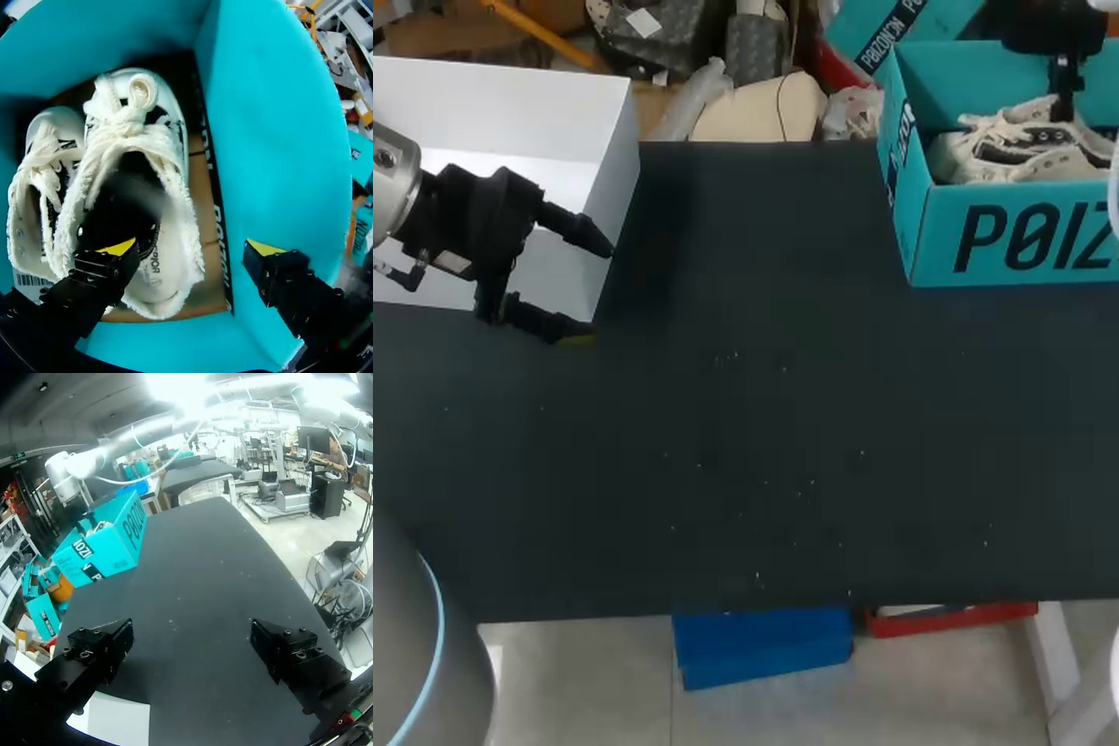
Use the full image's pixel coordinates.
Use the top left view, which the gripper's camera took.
Find the distance between point (x=243, y=51) and the camera.
1. 5.8 inches
2. 2.7 inches
2
Find the distance between point (x=264, y=206) and the camera.
1. 2.4 inches
2. 3.7 inches
2
Find the distance between point (x=232, y=172) and the camera.
1. 12.7 inches
2. 3.1 inches
3. 8.0 inches
4. 5.0 inches
4
Find the distance between point (x=211, y=62) and the camera.
1. 6.3 inches
2. 4.3 inches
2
Find the distance between point (x=289, y=170) and the camera.
1. 1.8 inches
2. 2.7 inches
2
Find the distance between point (x=224, y=127) and the camera.
1. 4.8 inches
2. 1.0 inches
3. 2.2 inches
4. 0.5 inches
1
depth from camera for point (x=292, y=253)
1. 4.4 inches
2. 1.7 inches
3. 2.8 inches
4. 6.9 inches
3
